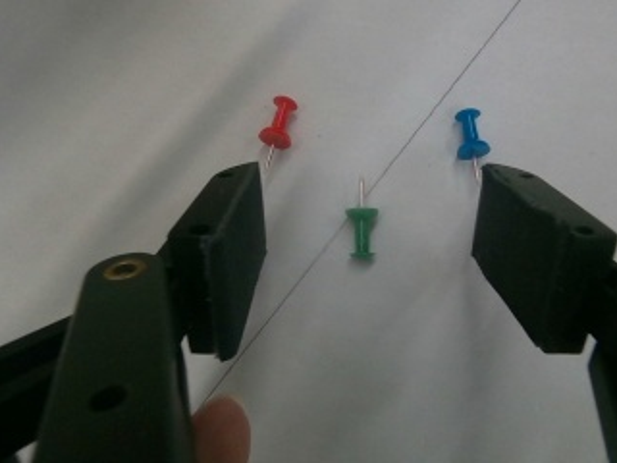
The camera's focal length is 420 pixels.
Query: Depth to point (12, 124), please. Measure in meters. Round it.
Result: It's roughly 0.13 m from the lens.
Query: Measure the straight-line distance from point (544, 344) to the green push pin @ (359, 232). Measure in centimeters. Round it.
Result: It comes to 5 cm.
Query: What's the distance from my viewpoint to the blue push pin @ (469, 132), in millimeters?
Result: The depth is 117 mm.
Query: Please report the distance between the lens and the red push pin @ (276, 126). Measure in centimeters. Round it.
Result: Looks like 12 cm.
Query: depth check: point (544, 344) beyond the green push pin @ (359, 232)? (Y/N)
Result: N
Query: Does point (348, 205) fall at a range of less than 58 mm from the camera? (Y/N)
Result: N
